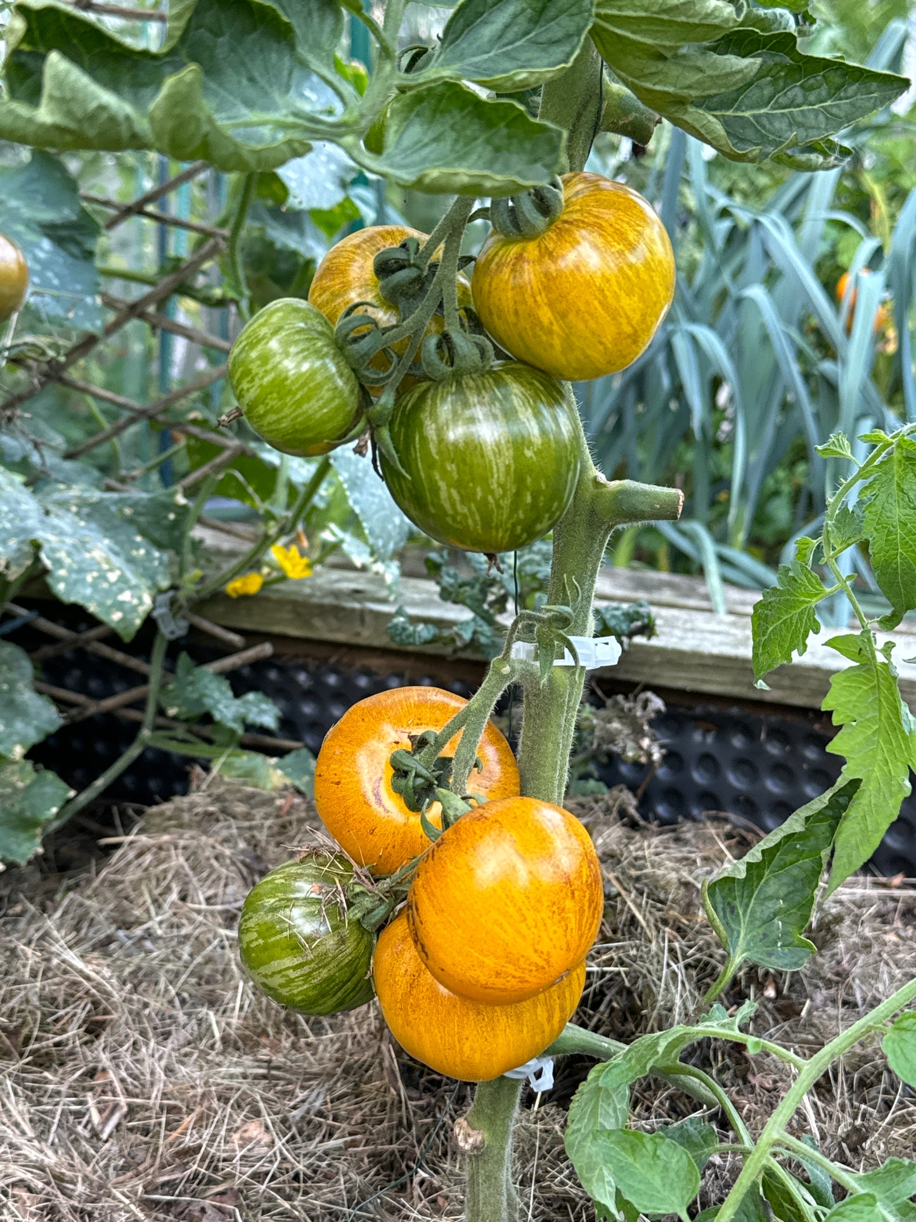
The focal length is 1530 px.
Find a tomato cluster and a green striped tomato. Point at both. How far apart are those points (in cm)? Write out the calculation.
Tomato cluster: at (482, 412), depth ≈ 44.4 cm
Green striped tomato: at (486, 456), depth ≈ 44.3 cm
Difference in the image plane ≈ 1.3 cm
Depth difference = 44.4 - 44.3 = 0.1 cm
Straight-line distance = √(difference in the image plane² + depth difference²) = √(1.3² + 0.1²) = 1.3 cm
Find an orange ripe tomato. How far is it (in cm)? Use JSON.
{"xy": [461, 1018], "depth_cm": 45.7}
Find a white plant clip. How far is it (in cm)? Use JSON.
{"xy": [582, 649], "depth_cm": 49.2}
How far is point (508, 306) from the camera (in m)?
0.445
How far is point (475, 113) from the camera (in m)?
0.377
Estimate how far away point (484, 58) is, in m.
0.393
